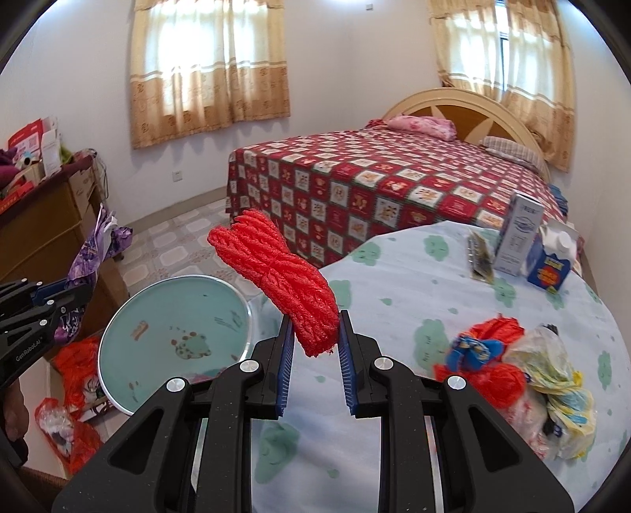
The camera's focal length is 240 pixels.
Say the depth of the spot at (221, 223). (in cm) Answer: The depth is 179.7cm.
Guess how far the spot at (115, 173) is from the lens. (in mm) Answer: Maybe 1401mm.
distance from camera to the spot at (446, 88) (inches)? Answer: Approximately 68.8in.
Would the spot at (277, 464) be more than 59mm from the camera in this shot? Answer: Yes.
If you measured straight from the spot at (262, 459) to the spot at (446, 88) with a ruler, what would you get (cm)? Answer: Around 285.6cm.
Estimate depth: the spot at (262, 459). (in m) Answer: Approximately 0.143m.
